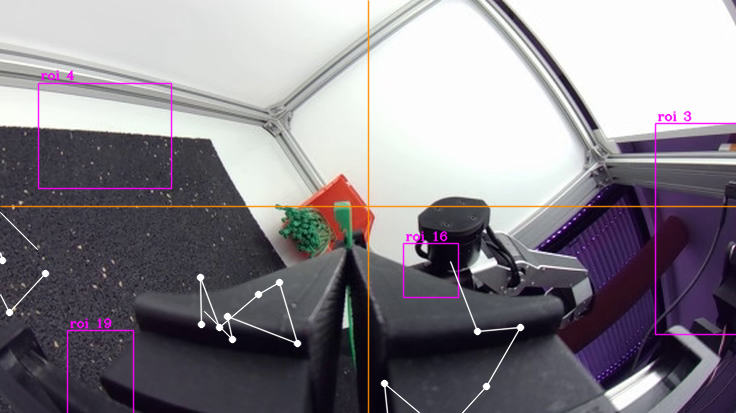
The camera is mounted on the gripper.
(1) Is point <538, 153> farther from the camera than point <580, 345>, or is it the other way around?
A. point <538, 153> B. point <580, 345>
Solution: B
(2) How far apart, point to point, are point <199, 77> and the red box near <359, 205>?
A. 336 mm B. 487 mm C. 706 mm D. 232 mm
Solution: B
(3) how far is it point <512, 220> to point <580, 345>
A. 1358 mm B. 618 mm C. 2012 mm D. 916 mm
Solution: C
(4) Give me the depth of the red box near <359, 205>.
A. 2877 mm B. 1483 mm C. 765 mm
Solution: C
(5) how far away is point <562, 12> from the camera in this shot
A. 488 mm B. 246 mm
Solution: A
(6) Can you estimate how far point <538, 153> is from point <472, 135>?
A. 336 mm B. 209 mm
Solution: B
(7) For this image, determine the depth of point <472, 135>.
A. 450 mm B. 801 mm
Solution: B
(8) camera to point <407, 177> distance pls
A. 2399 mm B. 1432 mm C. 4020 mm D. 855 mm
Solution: D
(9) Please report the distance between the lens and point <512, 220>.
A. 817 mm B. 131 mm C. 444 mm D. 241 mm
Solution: A
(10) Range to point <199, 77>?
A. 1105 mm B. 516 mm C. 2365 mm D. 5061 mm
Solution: B
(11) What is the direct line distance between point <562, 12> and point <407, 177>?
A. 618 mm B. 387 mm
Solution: A
